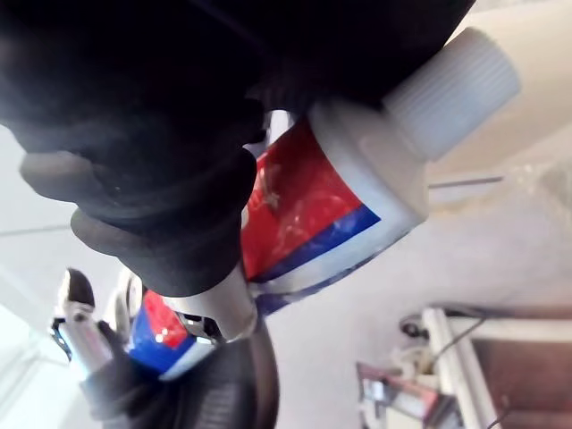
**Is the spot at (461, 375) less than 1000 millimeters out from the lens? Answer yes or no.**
Yes.

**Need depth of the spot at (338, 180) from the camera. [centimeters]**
7.6 centimeters.

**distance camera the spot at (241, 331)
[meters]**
0.089 meters.

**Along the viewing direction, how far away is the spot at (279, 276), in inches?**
3.6 inches.

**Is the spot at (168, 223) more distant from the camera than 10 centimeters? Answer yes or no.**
No.

